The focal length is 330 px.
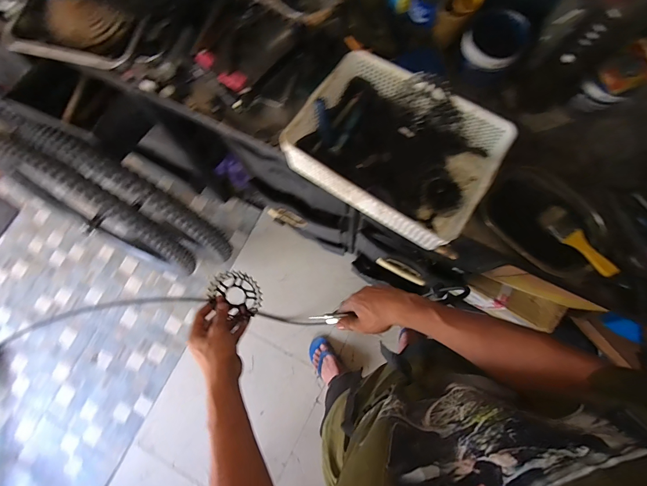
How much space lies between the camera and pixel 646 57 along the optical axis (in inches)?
21.97

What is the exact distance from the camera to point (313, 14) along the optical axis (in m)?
0.47

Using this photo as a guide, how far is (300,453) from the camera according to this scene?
4.240 feet

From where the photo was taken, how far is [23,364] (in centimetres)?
141.9

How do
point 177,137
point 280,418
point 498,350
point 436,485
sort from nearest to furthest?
1. point 436,485
2. point 498,350
3. point 177,137
4. point 280,418

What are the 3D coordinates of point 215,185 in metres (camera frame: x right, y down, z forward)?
(-0.483, -0.259, 1.472)

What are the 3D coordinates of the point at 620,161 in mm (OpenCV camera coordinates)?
(571, -157, 631)

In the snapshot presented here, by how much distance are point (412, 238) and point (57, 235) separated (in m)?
1.71

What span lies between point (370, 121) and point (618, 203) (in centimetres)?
47.2

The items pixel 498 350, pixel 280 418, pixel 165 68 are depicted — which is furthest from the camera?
pixel 280 418

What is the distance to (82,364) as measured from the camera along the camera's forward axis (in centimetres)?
142.9

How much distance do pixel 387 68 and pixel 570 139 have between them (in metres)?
0.37

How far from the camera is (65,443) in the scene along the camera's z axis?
1.33 metres

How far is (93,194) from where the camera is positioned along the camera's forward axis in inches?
34.51

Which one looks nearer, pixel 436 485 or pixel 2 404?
pixel 436 485

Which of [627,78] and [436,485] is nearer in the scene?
[436,485]

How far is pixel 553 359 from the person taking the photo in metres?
0.38

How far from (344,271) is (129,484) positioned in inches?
47.43

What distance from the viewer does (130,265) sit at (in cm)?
152.5

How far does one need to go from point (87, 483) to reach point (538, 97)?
1933 millimetres

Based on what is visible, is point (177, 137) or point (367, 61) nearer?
point (367, 61)

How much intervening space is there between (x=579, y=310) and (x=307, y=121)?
89.7cm

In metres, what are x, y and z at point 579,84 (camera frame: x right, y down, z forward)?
(0.446, -0.275, 0.571)
